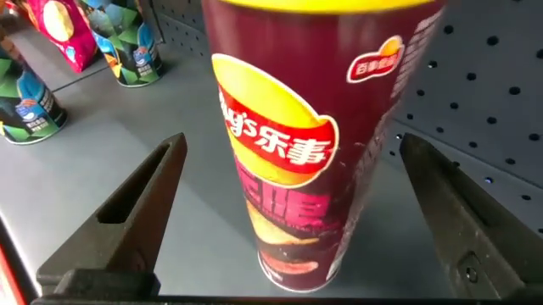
Say how much deeper the point at (x=86, y=92) sits than the point at (x=514, y=150). Answer in a sentence.
Answer: It's 7.0 inches deeper.
What's the distance from my viewpoint to the point at (x=235, y=291)? Tell me briefly.
Answer: 7.9 inches, roughly.
Estimate the distance that separates the point at (x=86, y=92) and the point at (x=260, y=113). Answer in a sentence.
Answer: They're about 15.4 inches apart.
From the camera, how far is the point at (x=346, y=176)? Answer in a sentence.
Answer: It's 3.6 inches away.
From the camera, how far is the point at (x=18, y=36)? Tell me briefly.
Answer: 19.6 inches, roughly.
What distance separates the point at (x=293, y=54) from the camera? Answer in a sentence.
Answer: It's roughly 2.2 inches from the lens.
how far away is the point at (x=235, y=291) from the point at (x=346, y=176)
Tell me briefly.
Answer: 6.0 inches or so.
